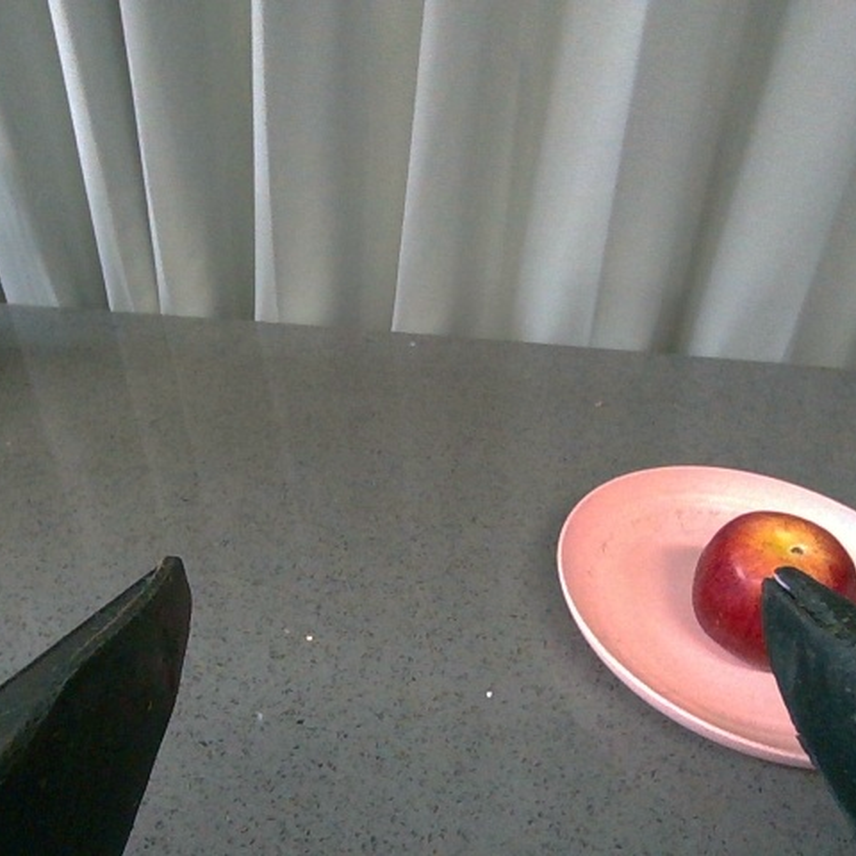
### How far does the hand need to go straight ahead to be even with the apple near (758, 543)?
That'd be 21.4 cm.

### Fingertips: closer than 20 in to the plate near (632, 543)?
Yep.

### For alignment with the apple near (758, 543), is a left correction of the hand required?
Nope.

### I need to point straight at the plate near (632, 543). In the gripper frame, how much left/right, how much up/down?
Move 14.3 cm to the right and 22.6 cm down.

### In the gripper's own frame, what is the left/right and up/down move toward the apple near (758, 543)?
The alignment correction needed for the apple near (758, 543) in the gripper's frame is 17.6 cm to the right and 16.2 cm down.

